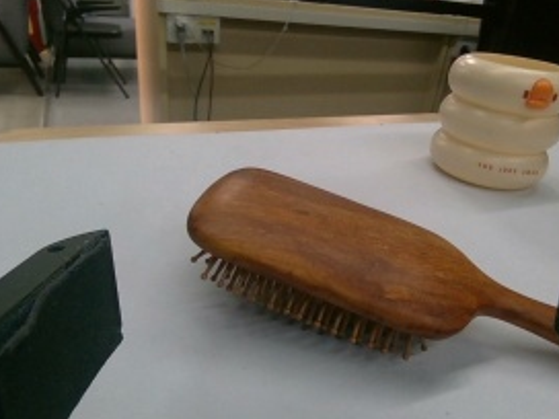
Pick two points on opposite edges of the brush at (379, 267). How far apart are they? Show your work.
Physical size ~ 6.4 cm
Edges: (352, 341), (398, 218)
Size in the image = sqrt((398 - 352)**2 + (341 - 218)**2) = 131 px
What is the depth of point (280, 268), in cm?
17.9
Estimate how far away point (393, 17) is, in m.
1.64
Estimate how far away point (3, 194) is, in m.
0.29
